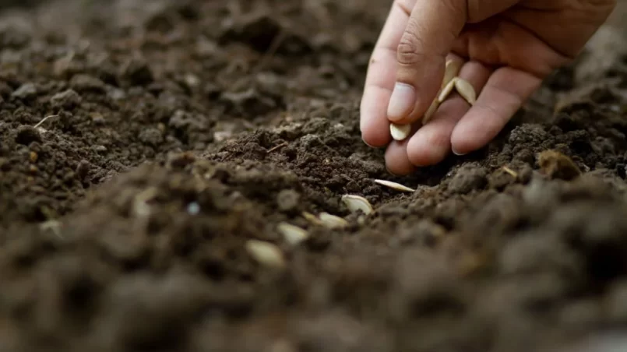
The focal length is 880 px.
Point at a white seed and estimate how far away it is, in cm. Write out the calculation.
Location: (394, 185)
Edges: (375, 180), (415, 191)
Span in pixels = √((415 − 375)² + (191 − 180)²) = 41 px
True span ≈ 1.6 cm
Distance = focal length × true span ÷ span in pixels = 880 × 1.6 ÷ 41 = 34.3 cm
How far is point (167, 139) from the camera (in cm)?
37.6
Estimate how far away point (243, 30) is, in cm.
46.9
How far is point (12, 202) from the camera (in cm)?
28.0
